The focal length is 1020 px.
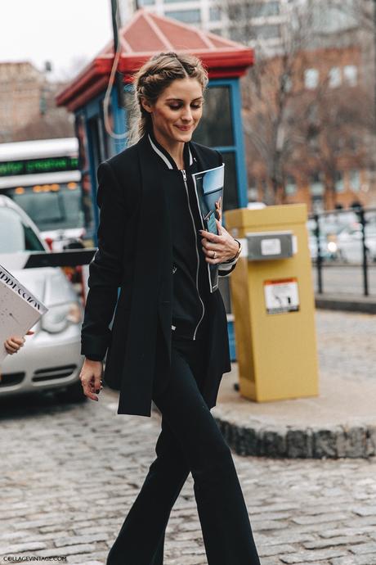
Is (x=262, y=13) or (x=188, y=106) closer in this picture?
(x=188, y=106)

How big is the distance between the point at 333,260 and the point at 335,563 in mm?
15195

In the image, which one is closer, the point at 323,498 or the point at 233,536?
the point at 233,536

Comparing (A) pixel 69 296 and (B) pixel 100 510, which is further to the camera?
(A) pixel 69 296

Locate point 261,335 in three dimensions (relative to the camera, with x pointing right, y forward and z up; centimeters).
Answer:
(48, 664, -34)

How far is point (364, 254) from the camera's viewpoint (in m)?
14.9

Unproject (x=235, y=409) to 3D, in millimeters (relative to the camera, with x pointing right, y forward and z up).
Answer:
(299, 6492, -808)

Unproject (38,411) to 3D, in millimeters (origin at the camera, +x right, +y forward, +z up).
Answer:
(-1210, 8234, -1038)

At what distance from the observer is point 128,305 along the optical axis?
3221 millimetres

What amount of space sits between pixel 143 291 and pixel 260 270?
3562 mm

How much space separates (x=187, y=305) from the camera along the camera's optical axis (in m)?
3.26

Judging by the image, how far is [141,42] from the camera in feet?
29.5

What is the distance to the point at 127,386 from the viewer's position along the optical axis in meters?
3.19

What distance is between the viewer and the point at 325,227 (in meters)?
18.2

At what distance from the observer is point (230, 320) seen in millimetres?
9117

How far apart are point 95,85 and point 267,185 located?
101ft

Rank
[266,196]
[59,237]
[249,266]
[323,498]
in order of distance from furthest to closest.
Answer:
1. [266,196]
2. [59,237]
3. [249,266]
4. [323,498]

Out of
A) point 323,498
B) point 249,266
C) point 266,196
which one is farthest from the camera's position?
point 266,196

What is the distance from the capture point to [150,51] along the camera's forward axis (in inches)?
346

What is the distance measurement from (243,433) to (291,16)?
24.2 metres

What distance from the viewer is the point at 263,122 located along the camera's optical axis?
31.5 m

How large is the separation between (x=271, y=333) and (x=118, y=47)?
2916 millimetres

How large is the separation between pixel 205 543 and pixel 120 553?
0.39 metres
